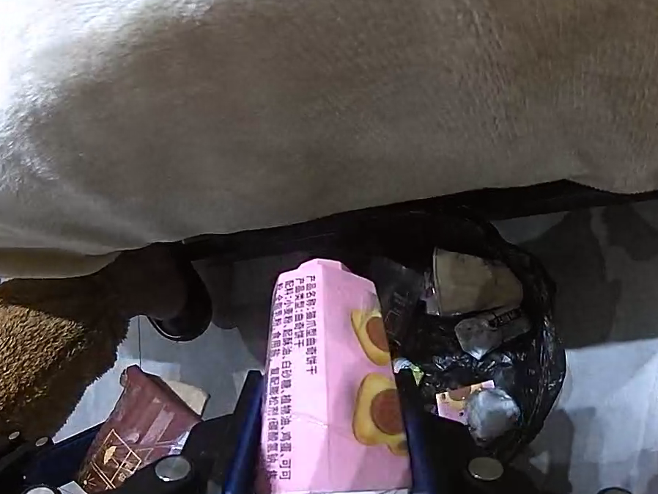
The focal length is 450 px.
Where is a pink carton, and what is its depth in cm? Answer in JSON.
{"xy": [332, 425], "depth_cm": 9.1}
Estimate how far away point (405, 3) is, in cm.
7.1
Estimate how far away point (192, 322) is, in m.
0.55
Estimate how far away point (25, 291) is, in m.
0.33
